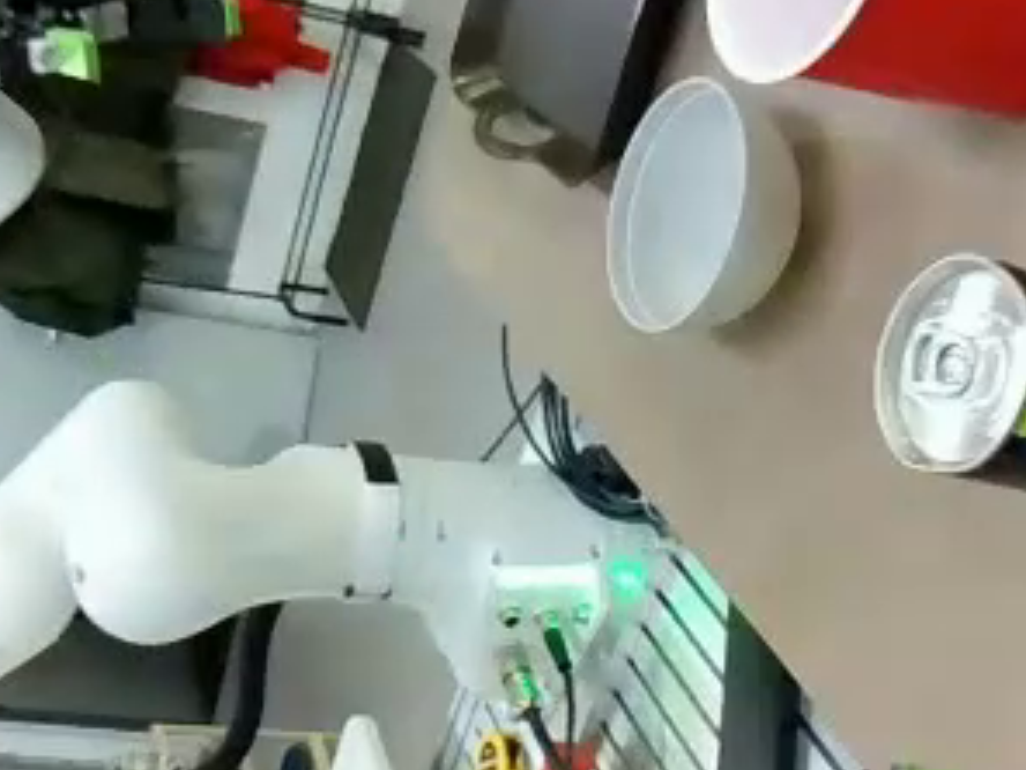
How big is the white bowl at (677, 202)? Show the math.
Real size ≈ 11.0 cm
Edges: (703, 81), (703, 327)
Apparent size = 327 - 81 = 246 px
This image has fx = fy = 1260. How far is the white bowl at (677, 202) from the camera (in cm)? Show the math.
Depth = focal length × real size / apparent size = 1260 × 11.0 / 246 = 56.3 cm
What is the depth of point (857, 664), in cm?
46.3
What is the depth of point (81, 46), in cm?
67.9
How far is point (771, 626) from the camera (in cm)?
51.8
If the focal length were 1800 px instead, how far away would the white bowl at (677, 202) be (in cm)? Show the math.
Depth = focal length × real size / apparent size = 1800 × 11.0 / 246 = 80.5 cm
